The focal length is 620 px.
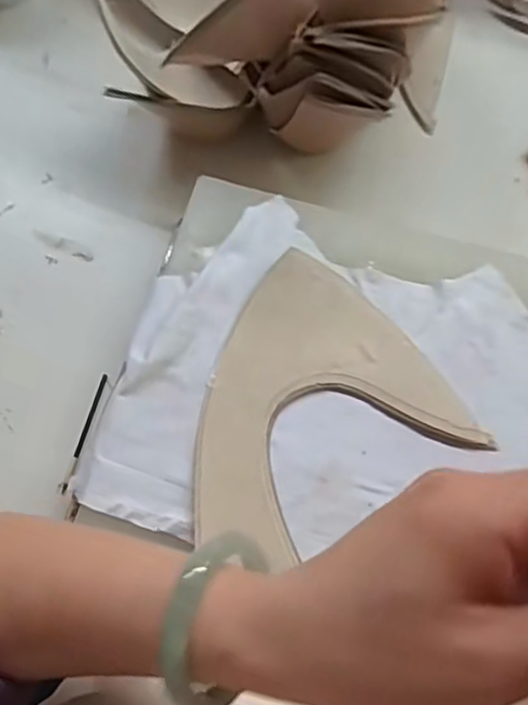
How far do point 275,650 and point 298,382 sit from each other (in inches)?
9.81

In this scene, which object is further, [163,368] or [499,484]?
[163,368]

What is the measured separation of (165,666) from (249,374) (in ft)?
0.80

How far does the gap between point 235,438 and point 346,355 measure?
92mm

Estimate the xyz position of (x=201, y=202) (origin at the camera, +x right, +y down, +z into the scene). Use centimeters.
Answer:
(-4.8, -10.0, 46.7)

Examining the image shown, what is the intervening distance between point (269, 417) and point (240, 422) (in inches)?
0.75

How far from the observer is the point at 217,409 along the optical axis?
402mm

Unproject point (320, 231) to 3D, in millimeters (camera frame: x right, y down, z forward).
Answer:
(36, -79, 471)

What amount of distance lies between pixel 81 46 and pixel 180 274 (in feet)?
0.89

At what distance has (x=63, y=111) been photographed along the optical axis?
0.55 metres

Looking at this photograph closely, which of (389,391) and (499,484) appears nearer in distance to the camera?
(499,484)

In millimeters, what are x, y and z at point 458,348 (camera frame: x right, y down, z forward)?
(124, 3, 435)

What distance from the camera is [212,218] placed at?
1.519 feet

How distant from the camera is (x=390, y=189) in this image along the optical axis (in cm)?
54.7

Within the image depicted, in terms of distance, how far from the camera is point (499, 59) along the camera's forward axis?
1.979 feet

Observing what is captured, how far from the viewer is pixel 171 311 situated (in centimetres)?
42.5

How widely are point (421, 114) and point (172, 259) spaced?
0.26 meters

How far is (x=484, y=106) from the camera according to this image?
0.58 metres

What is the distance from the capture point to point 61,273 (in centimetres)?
48.9

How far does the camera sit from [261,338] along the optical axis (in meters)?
0.43
